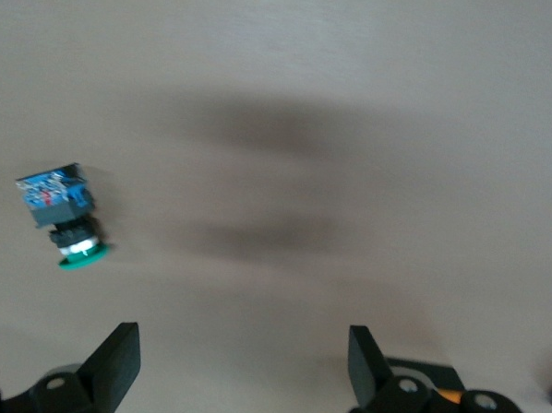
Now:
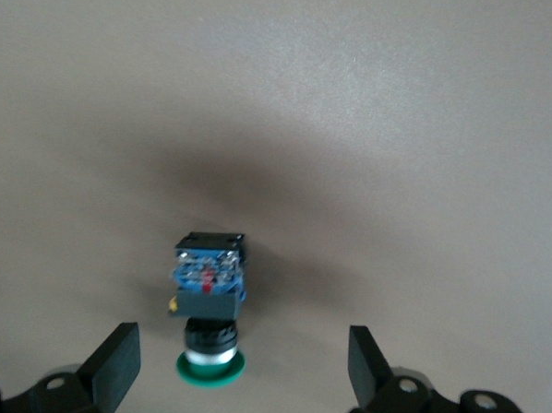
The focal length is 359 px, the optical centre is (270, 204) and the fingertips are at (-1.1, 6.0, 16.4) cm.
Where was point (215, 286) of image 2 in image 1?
[53, 199]
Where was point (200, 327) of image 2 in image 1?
[59, 229]
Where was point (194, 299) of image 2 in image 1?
[45, 212]
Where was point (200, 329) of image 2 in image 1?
[59, 231]
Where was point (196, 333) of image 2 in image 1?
[56, 234]
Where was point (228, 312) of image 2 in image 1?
[71, 214]
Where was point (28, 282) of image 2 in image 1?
out of view
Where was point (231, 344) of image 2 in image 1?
[85, 237]
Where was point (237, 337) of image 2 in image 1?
[95, 232]
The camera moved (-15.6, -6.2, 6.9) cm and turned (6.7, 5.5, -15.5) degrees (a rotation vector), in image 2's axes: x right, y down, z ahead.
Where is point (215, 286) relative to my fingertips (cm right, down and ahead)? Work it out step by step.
In image 1: (53, 199)
Lens distortion: small
Without the rotation = (53, 199) rotated by (-6.7, -5.5, 15.5) degrees = (9, 175)
Shift in x = 9 − 215 = -206 px
Pixels from centre = 9 − 270 = -261 px
Depth = (focal length × move right − pixels from centre × move ahead) ÷ shift = (359 × (-15.6) − (-261) × 6.9) ÷ (-206) = (-5600.4 − (-1800.9)) ÷ (-206) = -3799.5 ÷ (-206) = 18.4 cm
Right of the camera = (x − centre x) × depth ÷ focal length = (215 − 270) × 18.4 ÷ 359 = -2.8 cm
Down from the camera = (y − centre y) × depth ÷ focal length = (286 − 204) × 18.4 ÷ 359 = 4.2 cm
From the fingertips = (right, down, depth) − fingertips = (-2.8, 4.2, 18.4) − (-1.1, 6.0, 16.4) = (-1.7, -1.8, 2.0) cm
Between the fingers? no
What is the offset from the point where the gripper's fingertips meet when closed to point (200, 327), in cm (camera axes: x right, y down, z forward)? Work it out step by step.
In image 1: (59, 229)
Lens distortion: small
Without the rotation = (59, 229) rotated by (-6.7, -5.5, 15.5) degrees = (4, 207)
Shift in x = 4 − 200 = -196 px
Pixels from centre = 4 − 270 = -266 px
Depth = (focal length × move right − pixels from centre × move ahead) ÷ shift = (359 × (-15.6) − (-266) × 6.9) ÷ (-196) = (-5600.4 − (-1835.4)) ÷ (-196) = -3765 ÷ (-196) = 19.2 cm
Right of the camera = (x − centre x) × depth ÷ focal length = (200 − 270) × 19.2 ÷ 359 = -3.7 cm
Down from the camera = (y − centre y) × depth ÷ focal length = (327 − 204) × 19.2 ÷ 359 = 6.6 cm
From the fingertips = (right, down, depth) − fingertips = (-3.7, 6.6, 19.2) − (-1.1, 6.0, 16.4) = (-2.6, 0.6, 2.8) cm
Between the fingers? no
